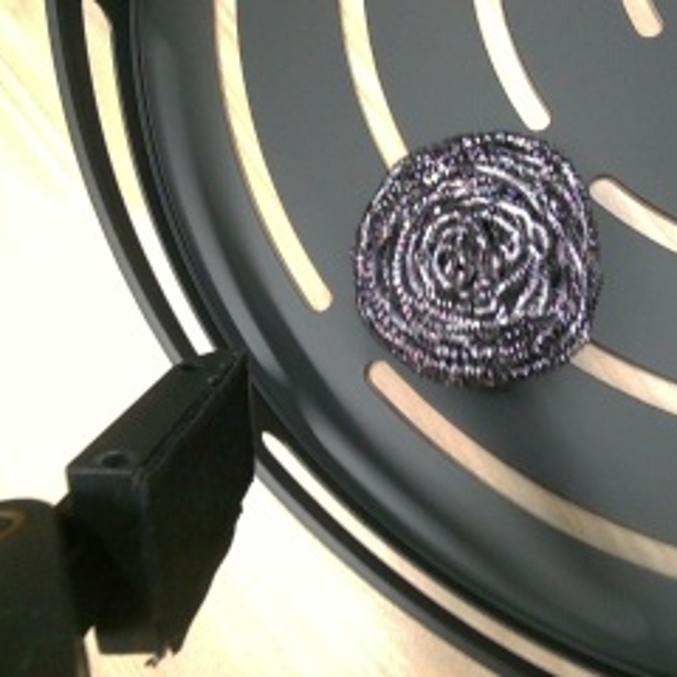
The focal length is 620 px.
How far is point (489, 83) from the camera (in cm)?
17.9
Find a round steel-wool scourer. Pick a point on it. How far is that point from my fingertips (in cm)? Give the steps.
Where the fingertips would meet: at (456, 373), depth ≈ 11.2 cm
Round steel-wool scourer: at (478, 246), depth ≈ 13.5 cm
Ahead = object depth − fingertip depth = 13.5 − 11.2 = 2.3 cm
Right of the fingertips ≈ 0.7 cm
Down from the fingertips ≈ -2.7 cm
Straight-line distance = √(ahead² + right² + down²) = √(2.3² + 0.7² + (-2.7)²) = 3.6 cm
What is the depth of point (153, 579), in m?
0.07
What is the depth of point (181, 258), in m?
0.18
